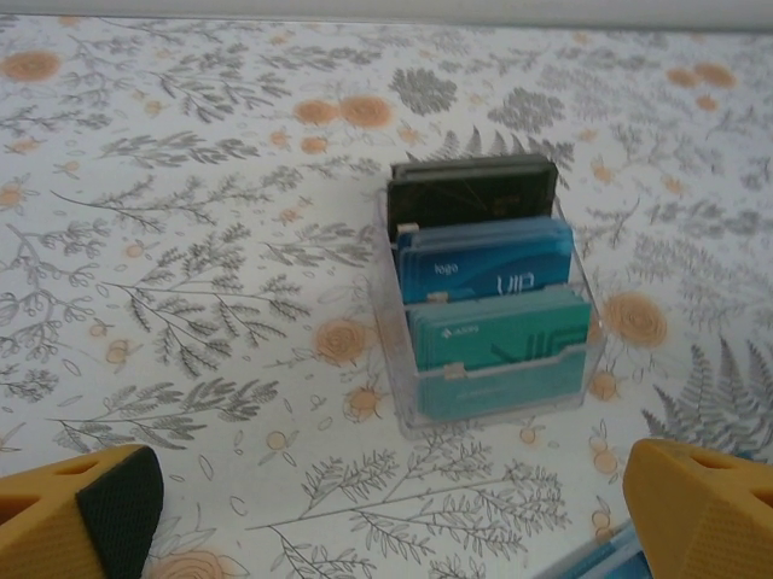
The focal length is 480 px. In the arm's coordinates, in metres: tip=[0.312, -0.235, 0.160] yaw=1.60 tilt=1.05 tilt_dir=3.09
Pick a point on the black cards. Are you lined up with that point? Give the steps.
Black cards: pixel (475, 193)
Where the gripper would land if it went straight down: (352, 549)
Error right in the picture ≈ 0.056 m
Error up in the picture ≈ 0.156 m
Picture right, in the arm's axes = (cos(yaw), sin(yaw)) = (cos(1.60), sin(1.60)) = (-0.029, 1.000)
Picture up, in the arm's axes = (-sin(yaw), cos(yaw)) = (-1.000, -0.029)
Move = error right × picture right + error up × picture up = 0.056 × (-0.029, 1.000) + 0.156 × (-1.000, -0.029) = (-0.158, 0.051) m
Target = tip + move = (0.312, -0.235) + (-0.158, 0.051) = (0.154, -0.184) m
Length of the move = √((-0.158)² + 0.051²) = 0.166 m
Lined up (within 0.02 m)? 0.166 ≥ 0.02, so no
